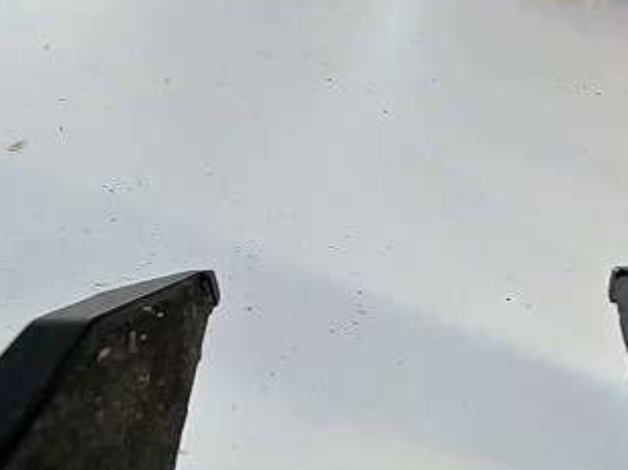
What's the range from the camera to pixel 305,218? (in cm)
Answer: 17.5cm
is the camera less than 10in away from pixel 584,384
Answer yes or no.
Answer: yes
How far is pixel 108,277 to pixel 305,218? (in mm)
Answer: 56mm
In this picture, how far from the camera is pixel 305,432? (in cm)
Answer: 12.1cm
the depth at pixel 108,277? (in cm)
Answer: 14.1cm
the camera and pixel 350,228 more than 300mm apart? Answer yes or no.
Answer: no
